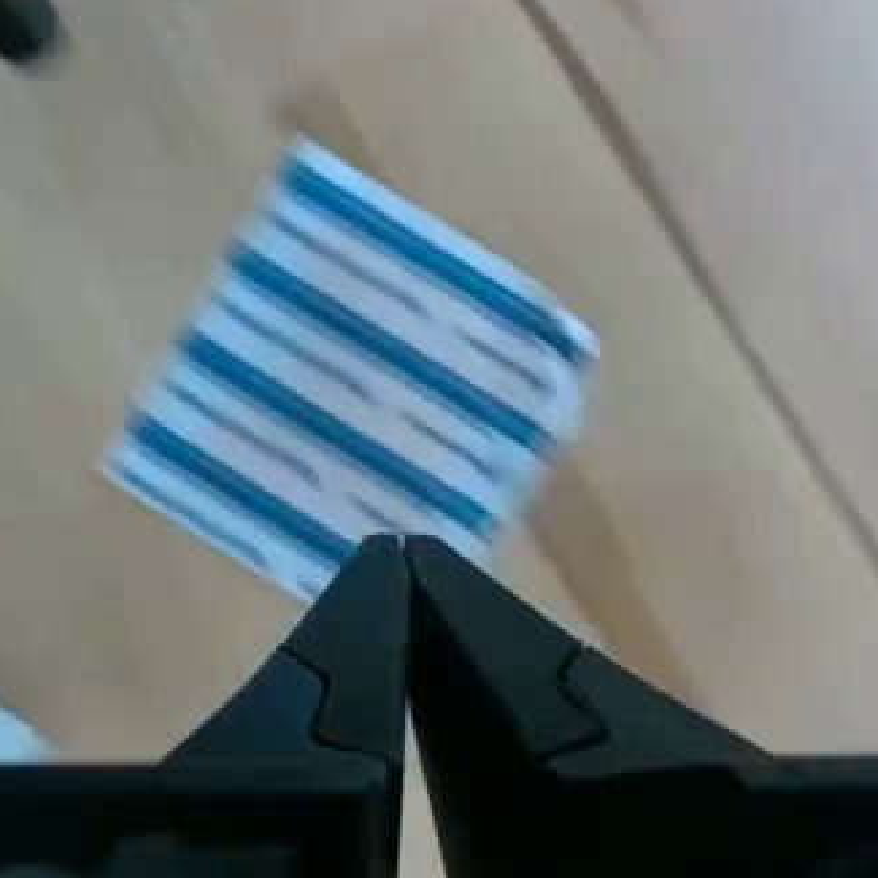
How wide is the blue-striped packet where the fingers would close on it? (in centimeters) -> around 6.1 cm
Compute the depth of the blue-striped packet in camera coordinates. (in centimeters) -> around 14.2 cm
